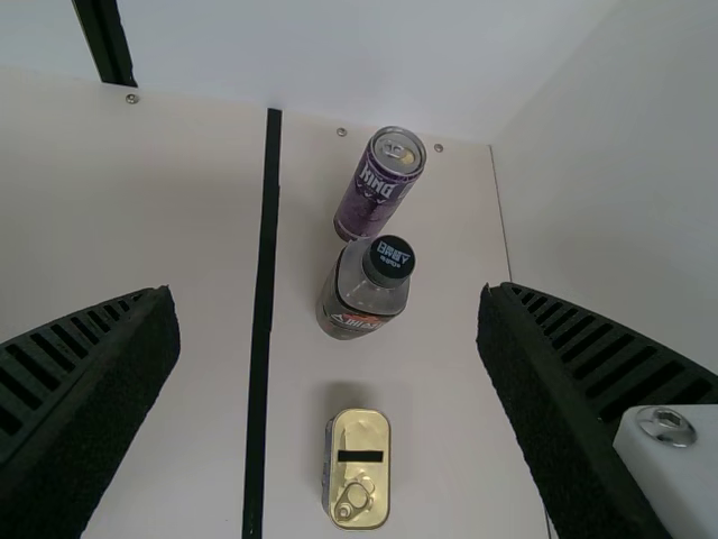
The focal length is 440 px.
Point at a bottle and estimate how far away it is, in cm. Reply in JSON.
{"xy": [365, 292], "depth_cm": 36.6}
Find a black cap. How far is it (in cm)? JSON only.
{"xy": [389, 261], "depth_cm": 34.6}
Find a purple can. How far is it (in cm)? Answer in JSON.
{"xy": [393, 162], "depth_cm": 40.1}
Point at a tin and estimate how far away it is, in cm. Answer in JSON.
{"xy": [357, 437], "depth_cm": 40.6}
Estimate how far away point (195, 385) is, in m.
0.43
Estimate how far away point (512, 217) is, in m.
0.59
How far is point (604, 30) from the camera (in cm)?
45.6
